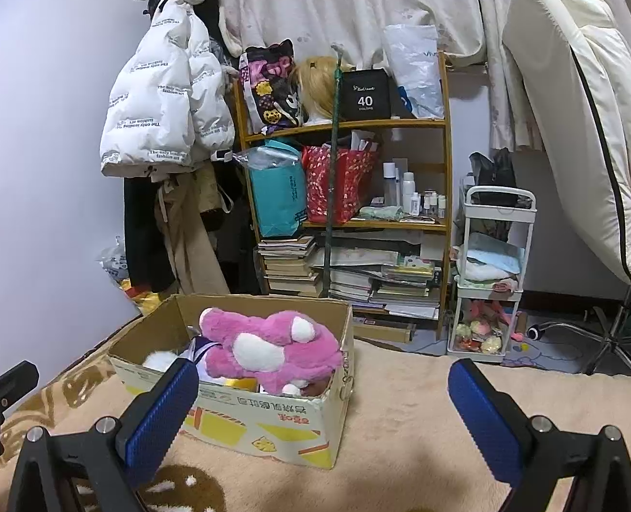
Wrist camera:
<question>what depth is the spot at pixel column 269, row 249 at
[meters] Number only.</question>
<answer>1.082</answer>
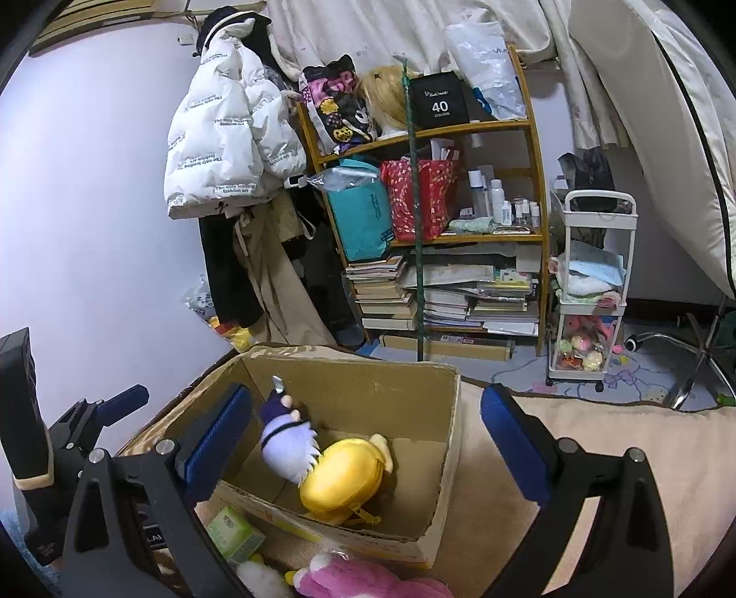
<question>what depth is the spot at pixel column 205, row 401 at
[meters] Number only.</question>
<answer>0.254</answer>
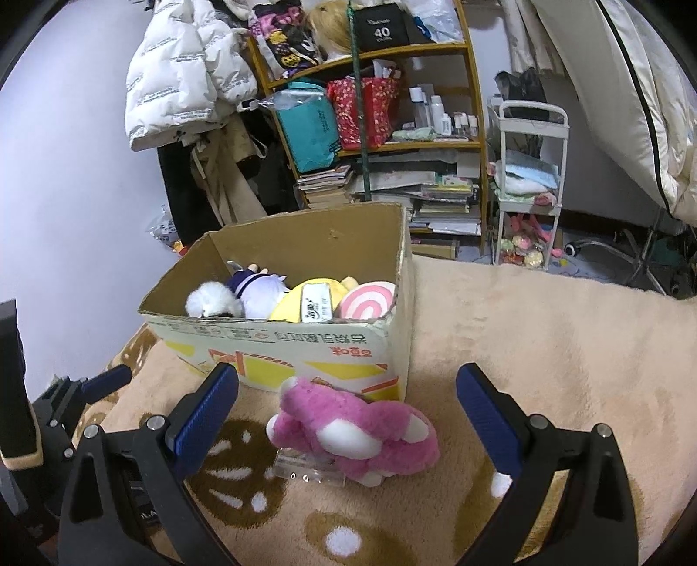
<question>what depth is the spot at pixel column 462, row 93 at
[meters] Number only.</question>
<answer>0.734</answer>
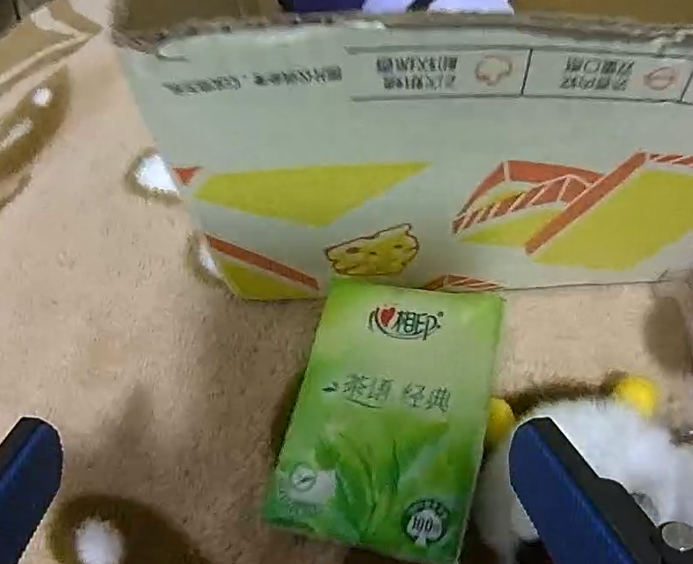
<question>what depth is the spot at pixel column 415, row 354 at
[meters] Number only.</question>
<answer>0.143</answer>
